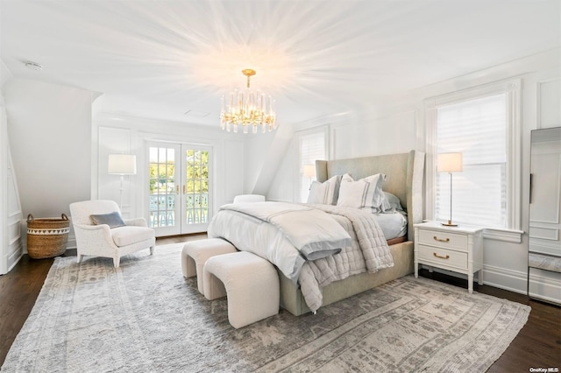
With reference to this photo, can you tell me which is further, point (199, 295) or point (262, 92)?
point (262, 92)

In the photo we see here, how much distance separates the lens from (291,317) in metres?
2.22

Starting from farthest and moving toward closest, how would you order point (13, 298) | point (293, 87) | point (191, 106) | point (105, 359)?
point (191, 106), point (293, 87), point (13, 298), point (105, 359)

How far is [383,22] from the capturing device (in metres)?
2.11

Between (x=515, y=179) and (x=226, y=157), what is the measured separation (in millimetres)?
5393

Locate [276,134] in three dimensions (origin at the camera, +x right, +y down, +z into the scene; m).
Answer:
(-0.08, -1.11, 5.70)

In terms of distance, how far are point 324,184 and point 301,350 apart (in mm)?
2767

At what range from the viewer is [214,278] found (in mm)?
2570

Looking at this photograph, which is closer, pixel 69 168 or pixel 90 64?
pixel 90 64

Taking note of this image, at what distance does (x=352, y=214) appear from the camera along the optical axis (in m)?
2.80

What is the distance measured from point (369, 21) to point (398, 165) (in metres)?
2.21

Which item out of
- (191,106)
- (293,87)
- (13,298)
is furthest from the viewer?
(191,106)

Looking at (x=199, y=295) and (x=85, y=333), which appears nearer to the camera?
(x=85, y=333)

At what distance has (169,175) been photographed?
19.2ft

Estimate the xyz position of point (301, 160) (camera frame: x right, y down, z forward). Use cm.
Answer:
(46, -55, 572)

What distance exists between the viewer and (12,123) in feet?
11.3

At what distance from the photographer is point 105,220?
3826 millimetres

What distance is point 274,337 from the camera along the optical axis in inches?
76.5

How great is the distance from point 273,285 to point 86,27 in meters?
2.61

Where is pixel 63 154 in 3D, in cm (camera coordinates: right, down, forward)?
(-318, -47, 393)

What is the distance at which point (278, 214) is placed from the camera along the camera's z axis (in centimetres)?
248

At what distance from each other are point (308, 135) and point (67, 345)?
4702 millimetres

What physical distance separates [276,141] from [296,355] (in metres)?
4.58
